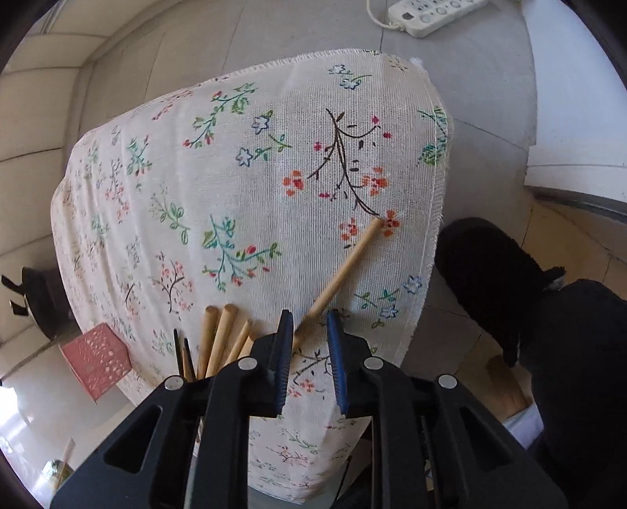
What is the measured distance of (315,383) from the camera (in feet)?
0.455

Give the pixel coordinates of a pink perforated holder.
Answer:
(96, 358)

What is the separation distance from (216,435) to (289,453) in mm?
217

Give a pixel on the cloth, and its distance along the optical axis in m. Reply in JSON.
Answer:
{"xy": [235, 177], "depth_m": 0.113}

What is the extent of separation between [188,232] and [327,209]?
90mm

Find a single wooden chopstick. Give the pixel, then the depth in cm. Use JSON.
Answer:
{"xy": [345, 271], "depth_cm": 10.8}

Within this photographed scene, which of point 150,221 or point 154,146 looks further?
point 150,221

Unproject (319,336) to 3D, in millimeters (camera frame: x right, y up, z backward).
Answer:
(6, -42, -127)

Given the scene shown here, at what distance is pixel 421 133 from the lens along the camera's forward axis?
3.21 inches

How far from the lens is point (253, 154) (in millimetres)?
106

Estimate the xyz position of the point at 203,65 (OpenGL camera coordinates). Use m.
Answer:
(-0.225, 0.412, -0.350)

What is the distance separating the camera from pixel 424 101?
0.258 feet

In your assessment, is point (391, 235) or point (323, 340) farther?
point (323, 340)

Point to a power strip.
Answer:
(434, 12)

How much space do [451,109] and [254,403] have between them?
15.53 inches

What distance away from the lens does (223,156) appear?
11.2cm

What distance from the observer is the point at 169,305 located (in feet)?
0.562

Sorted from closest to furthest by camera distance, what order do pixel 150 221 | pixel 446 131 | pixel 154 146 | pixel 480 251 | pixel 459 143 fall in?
pixel 446 131, pixel 154 146, pixel 150 221, pixel 480 251, pixel 459 143

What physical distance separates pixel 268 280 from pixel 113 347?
313 millimetres

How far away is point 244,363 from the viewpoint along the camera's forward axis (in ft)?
0.248

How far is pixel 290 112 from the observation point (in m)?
0.095
